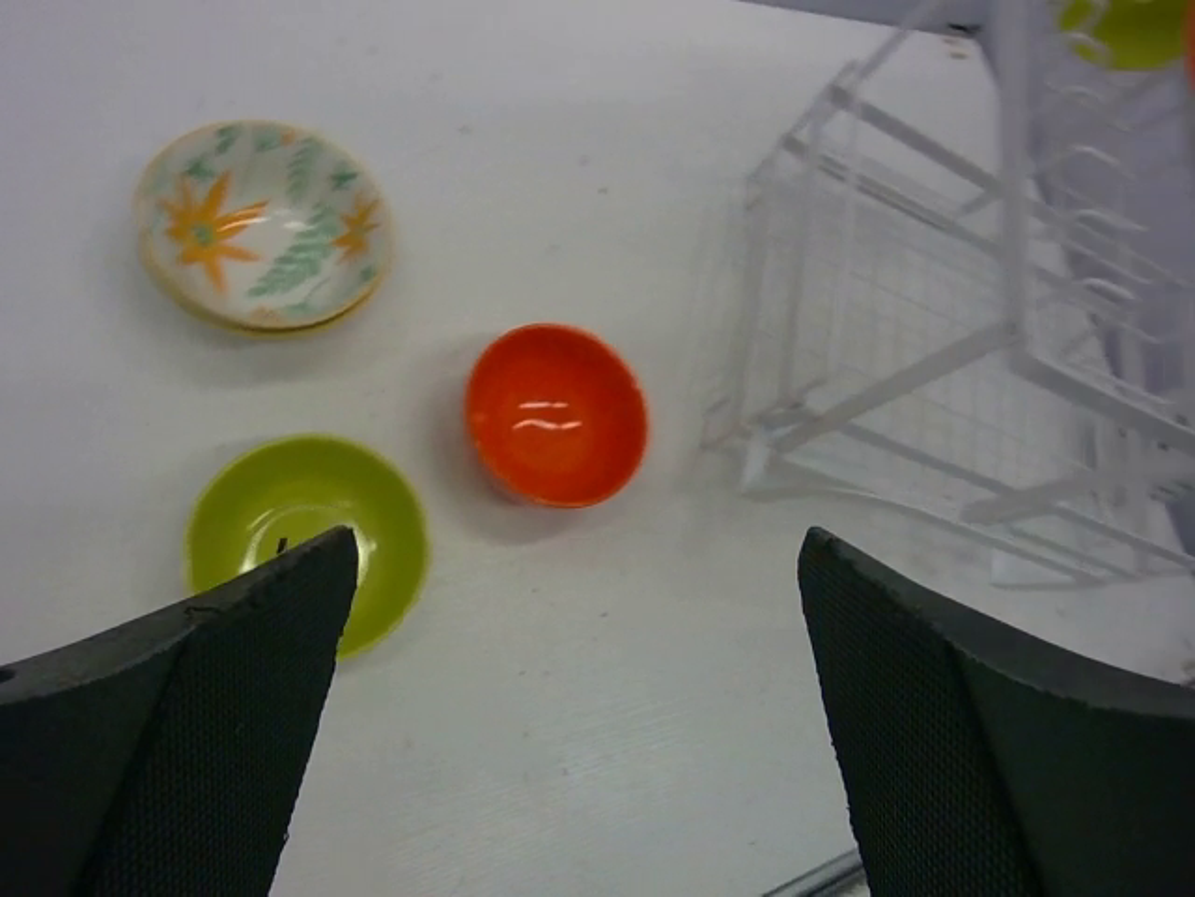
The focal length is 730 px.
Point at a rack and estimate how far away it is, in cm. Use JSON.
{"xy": [971, 355], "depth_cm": 33.2}
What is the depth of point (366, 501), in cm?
39.5
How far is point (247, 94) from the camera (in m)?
0.456
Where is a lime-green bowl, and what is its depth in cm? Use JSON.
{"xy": [309, 477], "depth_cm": 38.5}
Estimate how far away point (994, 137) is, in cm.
78.0
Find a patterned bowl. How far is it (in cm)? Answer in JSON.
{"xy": [258, 225], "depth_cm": 41.6}
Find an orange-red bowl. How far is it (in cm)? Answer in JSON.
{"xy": [557, 413], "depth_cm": 45.4}
